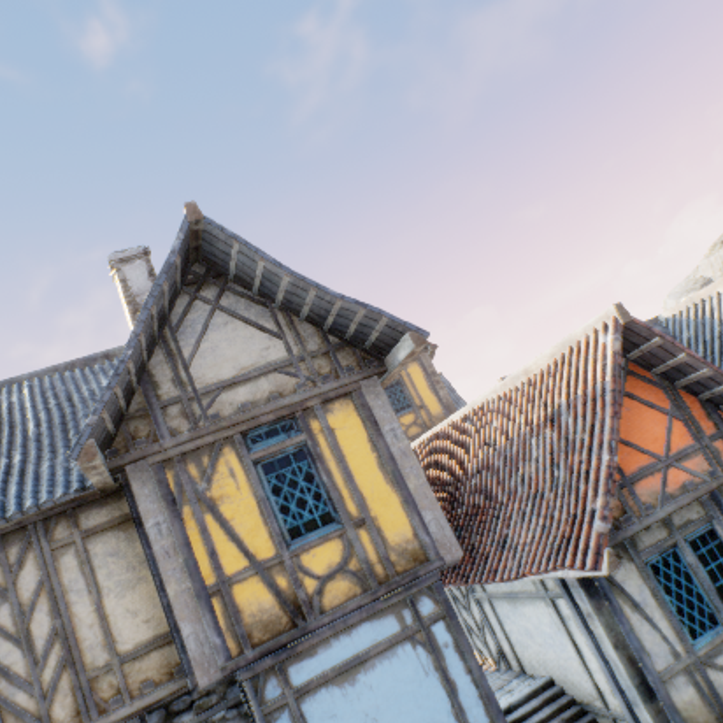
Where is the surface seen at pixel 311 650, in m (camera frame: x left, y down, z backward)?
(0.68, 3.77, -7.15)

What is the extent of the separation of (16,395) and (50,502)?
3.41 m

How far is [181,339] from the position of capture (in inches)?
327

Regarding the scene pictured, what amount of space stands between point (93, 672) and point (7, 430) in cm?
424

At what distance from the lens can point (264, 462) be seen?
8001 mm

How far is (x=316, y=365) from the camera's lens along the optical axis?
347 inches

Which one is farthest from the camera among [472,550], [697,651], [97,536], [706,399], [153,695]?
[472,550]

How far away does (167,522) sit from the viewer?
7290 mm

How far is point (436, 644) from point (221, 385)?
469 centimetres

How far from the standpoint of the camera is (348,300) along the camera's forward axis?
8228mm

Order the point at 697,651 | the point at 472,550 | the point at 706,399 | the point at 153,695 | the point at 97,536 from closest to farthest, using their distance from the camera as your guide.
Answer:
1. the point at 153,695
2. the point at 97,536
3. the point at 697,651
4. the point at 706,399
5. the point at 472,550

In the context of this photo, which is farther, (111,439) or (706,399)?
(706,399)

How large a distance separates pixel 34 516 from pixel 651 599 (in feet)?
29.8

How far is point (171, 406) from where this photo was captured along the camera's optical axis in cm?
787

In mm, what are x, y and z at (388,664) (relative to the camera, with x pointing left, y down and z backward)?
(-321, 4019, -7374)

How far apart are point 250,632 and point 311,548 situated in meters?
1.34

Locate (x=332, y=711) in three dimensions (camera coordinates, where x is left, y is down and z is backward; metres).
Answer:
(0.40, 4.44, -6.95)

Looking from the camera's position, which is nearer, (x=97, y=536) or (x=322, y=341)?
(x=97, y=536)

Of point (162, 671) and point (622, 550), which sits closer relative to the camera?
point (162, 671)

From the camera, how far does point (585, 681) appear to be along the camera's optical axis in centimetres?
891

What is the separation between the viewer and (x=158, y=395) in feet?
25.8

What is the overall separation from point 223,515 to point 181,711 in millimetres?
3003

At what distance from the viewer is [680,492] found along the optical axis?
8909mm
